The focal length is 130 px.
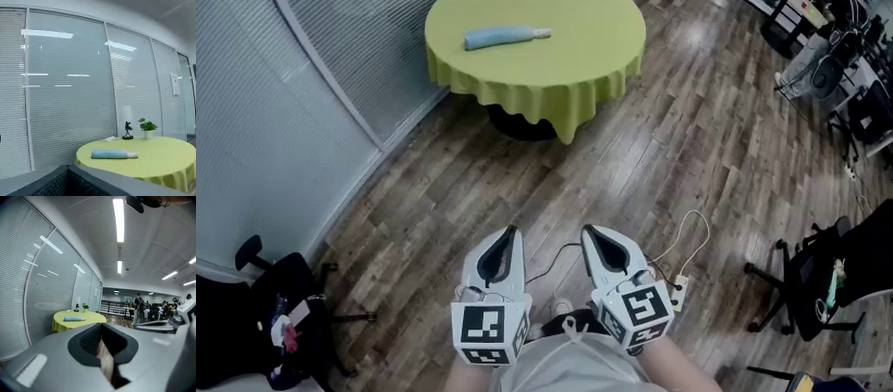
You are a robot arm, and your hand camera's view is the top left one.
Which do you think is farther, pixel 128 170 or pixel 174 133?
pixel 174 133

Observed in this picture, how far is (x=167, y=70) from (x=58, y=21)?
7.676ft

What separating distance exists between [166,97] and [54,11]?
2452 mm

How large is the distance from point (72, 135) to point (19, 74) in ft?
2.876

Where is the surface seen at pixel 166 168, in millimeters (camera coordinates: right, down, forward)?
(400, 390, 648)

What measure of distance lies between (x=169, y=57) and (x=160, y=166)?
2752 mm

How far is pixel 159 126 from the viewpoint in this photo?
7.357 feet

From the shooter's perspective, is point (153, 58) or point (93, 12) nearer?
point (93, 12)

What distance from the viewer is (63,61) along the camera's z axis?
1.384 m

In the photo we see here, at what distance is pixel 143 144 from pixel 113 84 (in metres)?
0.871

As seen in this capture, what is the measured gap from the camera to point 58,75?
1.340m

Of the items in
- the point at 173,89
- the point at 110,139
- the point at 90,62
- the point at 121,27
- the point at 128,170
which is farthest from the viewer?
the point at 173,89

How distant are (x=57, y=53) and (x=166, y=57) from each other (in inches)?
95.56

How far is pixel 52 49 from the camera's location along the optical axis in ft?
4.350

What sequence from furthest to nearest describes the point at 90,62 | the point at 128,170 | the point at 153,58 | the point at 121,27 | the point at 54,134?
the point at 153,58 > the point at 121,27 > the point at 90,62 > the point at 54,134 > the point at 128,170

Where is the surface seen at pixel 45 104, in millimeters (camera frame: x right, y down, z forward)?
(-538, 66, 1231)

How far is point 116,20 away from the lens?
194.6cm

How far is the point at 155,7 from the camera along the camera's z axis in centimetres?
282.8

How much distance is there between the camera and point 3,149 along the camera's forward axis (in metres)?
0.952

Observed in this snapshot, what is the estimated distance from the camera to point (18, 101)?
108.7cm

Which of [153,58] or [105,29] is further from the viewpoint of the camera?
[153,58]

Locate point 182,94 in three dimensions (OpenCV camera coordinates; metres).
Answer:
(2.069, -0.074, 2.928)

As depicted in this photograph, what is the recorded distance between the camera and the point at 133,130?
1.863m
